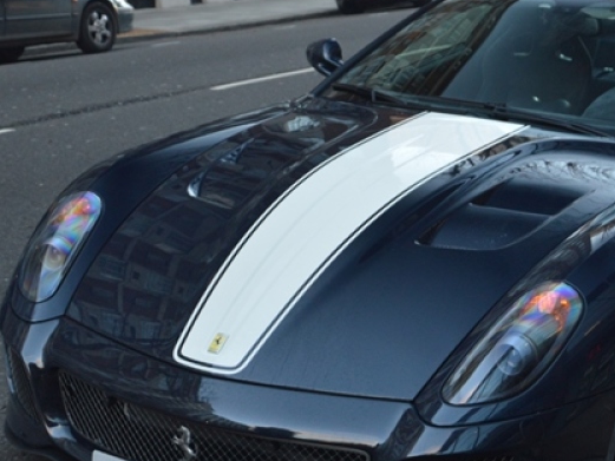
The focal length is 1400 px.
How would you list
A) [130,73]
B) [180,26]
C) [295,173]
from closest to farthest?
[295,173] → [130,73] → [180,26]

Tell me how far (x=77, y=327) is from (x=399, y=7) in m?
23.4

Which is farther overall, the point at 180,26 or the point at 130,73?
the point at 180,26

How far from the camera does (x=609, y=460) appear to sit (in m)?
3.39

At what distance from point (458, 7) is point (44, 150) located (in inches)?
188

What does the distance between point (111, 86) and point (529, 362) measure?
404 inches

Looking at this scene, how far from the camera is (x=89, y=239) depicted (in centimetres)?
398

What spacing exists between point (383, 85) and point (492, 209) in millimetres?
1337

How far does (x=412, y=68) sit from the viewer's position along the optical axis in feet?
16.7

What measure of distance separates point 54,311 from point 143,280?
0.26 meters

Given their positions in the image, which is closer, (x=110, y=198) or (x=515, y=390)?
(x=515, y=390)

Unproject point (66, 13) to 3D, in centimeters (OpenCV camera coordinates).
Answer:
(-293, -266, 1755)

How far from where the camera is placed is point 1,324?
4.00m

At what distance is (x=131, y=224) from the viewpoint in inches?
157

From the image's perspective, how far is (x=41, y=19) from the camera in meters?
17.2

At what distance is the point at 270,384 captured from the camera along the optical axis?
3.33m

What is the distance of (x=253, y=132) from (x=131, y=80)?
9.22m

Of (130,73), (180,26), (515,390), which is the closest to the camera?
(515,390)

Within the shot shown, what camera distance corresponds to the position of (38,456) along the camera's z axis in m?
4.17

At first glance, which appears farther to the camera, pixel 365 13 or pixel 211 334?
pixel 365 13

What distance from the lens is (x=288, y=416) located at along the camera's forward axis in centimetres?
325

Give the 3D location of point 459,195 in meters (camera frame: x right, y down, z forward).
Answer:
(0.42, -0.10, 3.90)

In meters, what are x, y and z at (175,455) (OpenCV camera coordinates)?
(-0.31, 0.54, 3.41)
